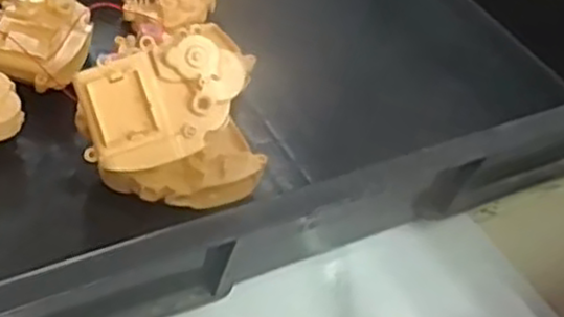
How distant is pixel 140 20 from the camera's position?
591 millimetres

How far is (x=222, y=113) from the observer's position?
1.536ft

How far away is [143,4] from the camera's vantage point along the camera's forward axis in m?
0.59

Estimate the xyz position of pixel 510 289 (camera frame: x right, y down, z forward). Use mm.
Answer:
(142, 83, 543)

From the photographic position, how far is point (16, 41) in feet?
1.76

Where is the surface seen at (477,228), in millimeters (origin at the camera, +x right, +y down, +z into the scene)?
(132, 48, 583)

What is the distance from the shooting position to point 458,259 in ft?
1.81

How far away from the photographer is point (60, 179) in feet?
1.65

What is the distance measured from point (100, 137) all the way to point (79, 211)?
73 mm

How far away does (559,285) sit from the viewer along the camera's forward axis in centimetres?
56.0

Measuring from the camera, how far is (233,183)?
0.49m

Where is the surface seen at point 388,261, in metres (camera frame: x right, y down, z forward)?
(0.066, 0.066, 0.535)

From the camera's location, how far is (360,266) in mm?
527
